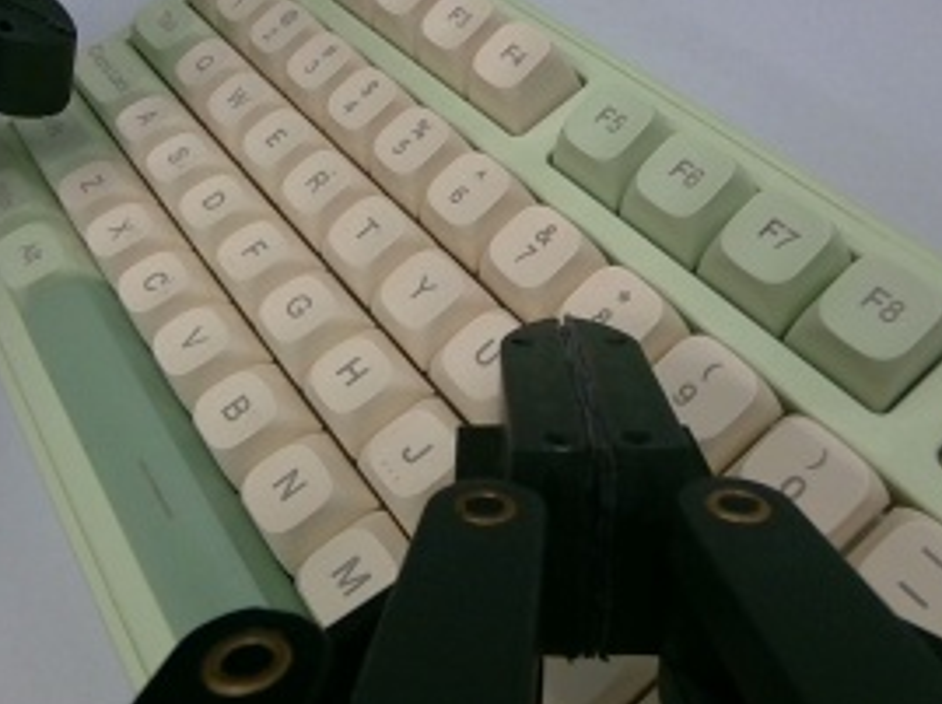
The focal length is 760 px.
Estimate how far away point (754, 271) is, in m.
0.12
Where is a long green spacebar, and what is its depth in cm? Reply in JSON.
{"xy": [211, 569], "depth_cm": 12.0}
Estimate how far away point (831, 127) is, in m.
0.18
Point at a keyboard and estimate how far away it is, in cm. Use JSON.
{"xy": [355, 173], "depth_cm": 15.6}
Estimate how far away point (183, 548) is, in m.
0.12
